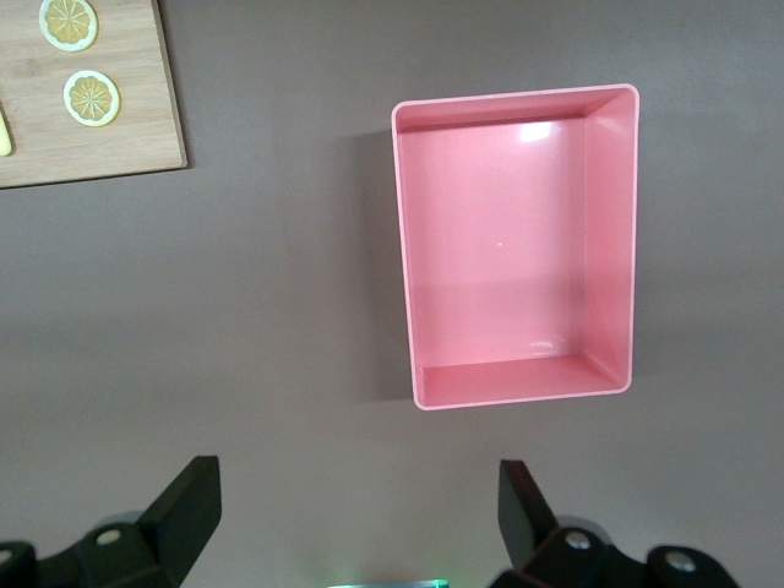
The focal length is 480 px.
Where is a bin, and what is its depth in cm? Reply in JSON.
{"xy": [611, 233], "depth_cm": 52.0}
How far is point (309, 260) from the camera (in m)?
0.58
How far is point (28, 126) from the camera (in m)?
0.53
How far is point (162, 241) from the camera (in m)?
0.57
